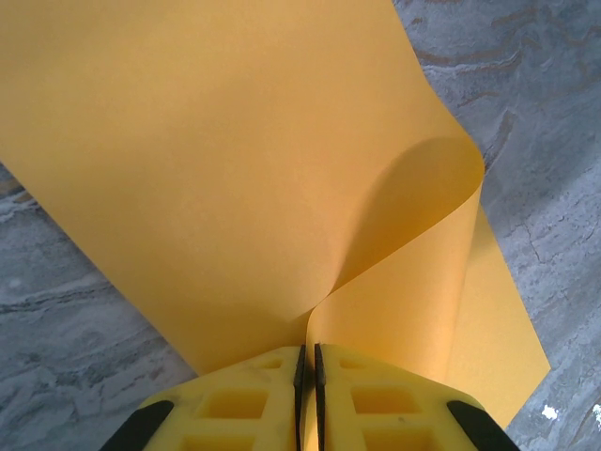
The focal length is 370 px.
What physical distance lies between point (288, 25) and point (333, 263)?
0.058 m

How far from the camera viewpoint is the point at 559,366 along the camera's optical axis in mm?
146

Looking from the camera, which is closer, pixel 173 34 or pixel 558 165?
pixel 173 34

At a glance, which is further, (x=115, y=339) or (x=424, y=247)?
(x=424, y=247)

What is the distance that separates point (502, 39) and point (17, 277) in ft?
0.469

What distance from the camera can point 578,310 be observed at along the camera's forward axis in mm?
148

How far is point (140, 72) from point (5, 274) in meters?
0.045

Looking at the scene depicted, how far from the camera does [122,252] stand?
74 mm

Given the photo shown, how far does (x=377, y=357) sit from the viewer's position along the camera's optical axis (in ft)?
0.336

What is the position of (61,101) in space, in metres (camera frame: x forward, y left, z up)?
(0.068, 0.045, 0.023)

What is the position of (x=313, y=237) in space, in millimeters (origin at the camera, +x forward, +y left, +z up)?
(93, -2, -3)

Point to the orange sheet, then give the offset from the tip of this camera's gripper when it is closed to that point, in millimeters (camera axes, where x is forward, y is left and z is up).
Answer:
(235,168), offset (-10, 17, 48)

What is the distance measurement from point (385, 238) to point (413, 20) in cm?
6.0

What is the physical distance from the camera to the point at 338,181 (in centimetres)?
9.4

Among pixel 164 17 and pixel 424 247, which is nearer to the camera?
pixel 164 17

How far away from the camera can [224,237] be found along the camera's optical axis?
8.3 cm

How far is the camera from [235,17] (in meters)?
0.080

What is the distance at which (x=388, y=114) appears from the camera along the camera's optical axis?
0.099 m
